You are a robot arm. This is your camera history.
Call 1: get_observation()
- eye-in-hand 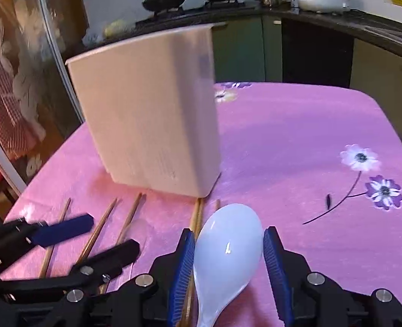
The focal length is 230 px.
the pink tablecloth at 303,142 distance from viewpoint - 27.9 cm
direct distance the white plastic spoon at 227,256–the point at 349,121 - 30.3 cm
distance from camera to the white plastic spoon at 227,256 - 11.0 cm
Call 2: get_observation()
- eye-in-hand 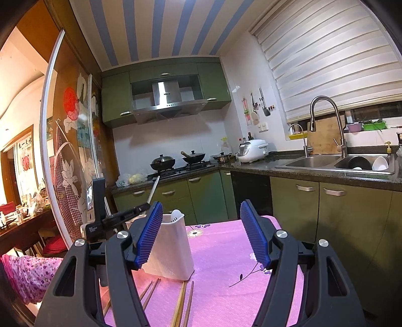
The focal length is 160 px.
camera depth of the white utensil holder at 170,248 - 28.8 cm
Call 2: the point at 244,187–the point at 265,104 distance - 99.1 cm
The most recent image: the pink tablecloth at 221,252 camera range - 38.9 cm
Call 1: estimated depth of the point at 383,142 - 24.9 cm
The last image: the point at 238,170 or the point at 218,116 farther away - the point at 218,116
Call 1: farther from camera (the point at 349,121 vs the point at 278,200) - the point at 349,121
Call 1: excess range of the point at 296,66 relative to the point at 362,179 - 95.8 cm
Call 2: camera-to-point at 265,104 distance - 156.4 cm
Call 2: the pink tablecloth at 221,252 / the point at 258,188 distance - 85.1 cm
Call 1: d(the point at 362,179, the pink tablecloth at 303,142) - 9.2 cm
